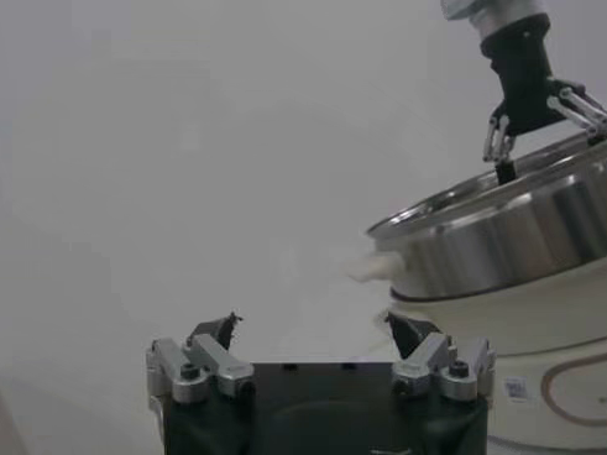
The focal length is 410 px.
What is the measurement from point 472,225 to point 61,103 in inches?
25.03

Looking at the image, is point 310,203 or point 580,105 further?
point 310,203

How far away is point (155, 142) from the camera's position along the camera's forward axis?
2.166ft

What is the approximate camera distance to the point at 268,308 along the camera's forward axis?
69.4 centimetres

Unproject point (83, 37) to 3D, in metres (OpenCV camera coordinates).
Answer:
(-0.351, -0.302, 0.637)

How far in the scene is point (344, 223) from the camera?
72.2cm

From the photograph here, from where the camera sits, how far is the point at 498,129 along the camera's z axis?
18.80 inches

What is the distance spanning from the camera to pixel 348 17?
72.6 centimetres

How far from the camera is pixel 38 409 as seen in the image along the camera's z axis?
61.8 centimetres

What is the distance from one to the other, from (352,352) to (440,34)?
2.058ft

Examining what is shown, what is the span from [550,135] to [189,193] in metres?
0.731

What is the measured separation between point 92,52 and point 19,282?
15.02 inches

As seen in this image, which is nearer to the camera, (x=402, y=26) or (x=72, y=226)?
(x=72, y=226)

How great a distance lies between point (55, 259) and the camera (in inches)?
24.71

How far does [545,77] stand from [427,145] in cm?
35.8

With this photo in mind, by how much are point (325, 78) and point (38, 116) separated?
0.472 m

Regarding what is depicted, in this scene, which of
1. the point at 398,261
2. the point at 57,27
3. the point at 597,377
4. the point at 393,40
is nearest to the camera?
the point at 597,377

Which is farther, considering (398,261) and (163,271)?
(163,271)

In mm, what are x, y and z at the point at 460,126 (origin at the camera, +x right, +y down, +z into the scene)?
(304, -195, 805)

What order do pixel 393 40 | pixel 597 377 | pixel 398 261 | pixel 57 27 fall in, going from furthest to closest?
pixel 393 40, pixel 57 27, pixel 398 261, pixel 597 377

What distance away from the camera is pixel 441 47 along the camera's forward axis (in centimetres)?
80.2

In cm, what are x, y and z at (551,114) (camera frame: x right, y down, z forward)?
(25.8, -11.7, 43.1)

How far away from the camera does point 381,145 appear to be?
0.752 meters
